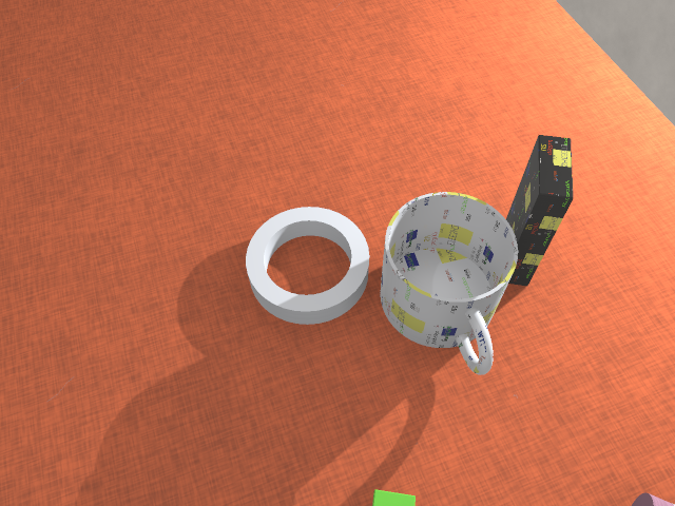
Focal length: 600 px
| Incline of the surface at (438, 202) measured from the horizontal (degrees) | 90 |
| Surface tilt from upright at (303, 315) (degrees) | 2 |
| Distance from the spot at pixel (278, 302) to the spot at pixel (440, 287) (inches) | 6 |
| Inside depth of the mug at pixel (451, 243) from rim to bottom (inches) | 3 |
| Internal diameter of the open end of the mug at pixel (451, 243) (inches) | 4 |
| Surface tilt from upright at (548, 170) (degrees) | 90 |
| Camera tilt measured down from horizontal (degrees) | 57 |
